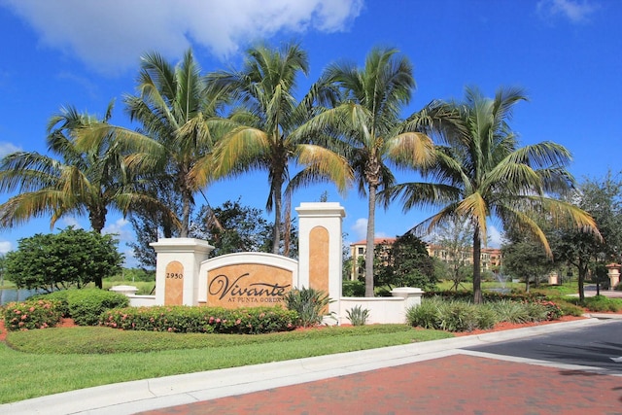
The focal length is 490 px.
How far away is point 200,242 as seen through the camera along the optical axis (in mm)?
15469

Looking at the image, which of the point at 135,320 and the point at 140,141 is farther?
the point at 140,141

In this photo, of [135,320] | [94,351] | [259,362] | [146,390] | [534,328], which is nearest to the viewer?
[146,390]

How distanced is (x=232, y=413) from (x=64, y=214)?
1754 centimetres

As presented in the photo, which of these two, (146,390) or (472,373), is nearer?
(146,390)

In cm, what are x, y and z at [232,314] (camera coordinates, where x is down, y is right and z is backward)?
(267, -195, -1235)

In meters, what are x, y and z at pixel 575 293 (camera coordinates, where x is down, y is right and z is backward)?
(7.55, 23.37, -43.62)

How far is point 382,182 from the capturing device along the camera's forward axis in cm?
1931

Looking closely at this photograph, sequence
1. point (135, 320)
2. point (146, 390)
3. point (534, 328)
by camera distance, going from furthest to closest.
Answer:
1. point (534, 328)
2. point (135, 320)
3. point (146, 390)

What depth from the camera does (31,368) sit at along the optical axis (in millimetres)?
8047

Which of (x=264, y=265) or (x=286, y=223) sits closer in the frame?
(x=264, y=265)

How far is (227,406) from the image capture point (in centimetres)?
645

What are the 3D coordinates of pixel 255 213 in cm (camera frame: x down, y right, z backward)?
(27, -256, -2261)

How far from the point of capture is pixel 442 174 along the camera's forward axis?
18828mm

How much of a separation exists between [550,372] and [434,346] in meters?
3.00

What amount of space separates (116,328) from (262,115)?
8687 mm

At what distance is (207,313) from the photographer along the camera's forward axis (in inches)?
491

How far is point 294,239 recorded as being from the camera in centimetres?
2172

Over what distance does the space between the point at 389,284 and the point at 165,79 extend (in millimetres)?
11906

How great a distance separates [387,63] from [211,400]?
12.8 meters

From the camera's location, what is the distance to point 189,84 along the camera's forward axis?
18.1 metres

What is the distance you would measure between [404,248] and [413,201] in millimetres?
2206

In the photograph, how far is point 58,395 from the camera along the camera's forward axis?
6.35m
